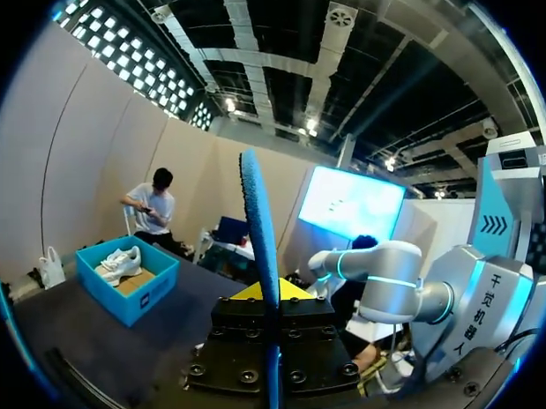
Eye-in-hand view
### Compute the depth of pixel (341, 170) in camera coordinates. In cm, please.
187.2

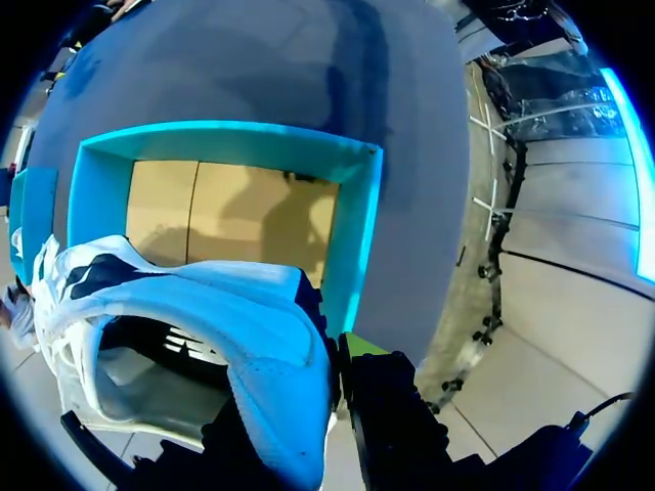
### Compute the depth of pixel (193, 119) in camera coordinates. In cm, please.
25.0

